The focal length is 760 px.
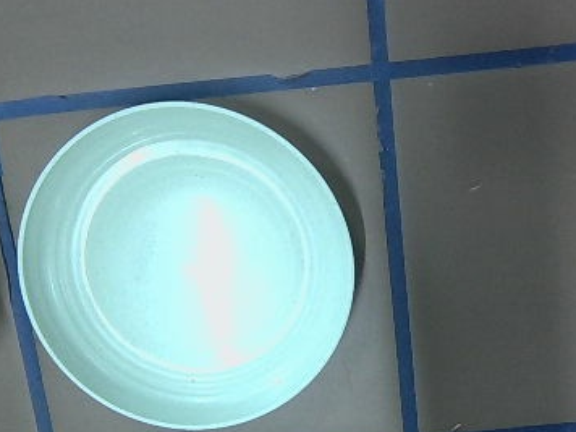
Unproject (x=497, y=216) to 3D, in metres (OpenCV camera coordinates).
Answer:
(0.127, 0.000, 0.450)

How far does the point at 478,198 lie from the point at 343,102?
0.098 meters

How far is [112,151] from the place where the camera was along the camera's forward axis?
45.4cm

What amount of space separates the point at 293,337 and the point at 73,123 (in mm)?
183

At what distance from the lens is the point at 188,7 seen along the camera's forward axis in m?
0.450

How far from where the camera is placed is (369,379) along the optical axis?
1.564ft

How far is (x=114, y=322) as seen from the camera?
479 mm

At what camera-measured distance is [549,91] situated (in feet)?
1.424

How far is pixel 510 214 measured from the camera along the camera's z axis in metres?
0.449

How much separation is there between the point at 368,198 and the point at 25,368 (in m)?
0.246

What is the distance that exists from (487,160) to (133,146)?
0.682ft

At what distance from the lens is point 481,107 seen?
44.0 centimetres

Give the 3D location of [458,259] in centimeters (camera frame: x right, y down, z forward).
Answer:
(10.5, 2.7, 45.7)

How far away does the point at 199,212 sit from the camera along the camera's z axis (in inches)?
18.24

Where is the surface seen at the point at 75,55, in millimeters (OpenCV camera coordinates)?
(-123, -93, 462)

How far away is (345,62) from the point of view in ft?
1.459

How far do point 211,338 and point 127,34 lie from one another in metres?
0.187

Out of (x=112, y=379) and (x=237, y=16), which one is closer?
(x=237, y=16)

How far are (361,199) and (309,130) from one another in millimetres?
52
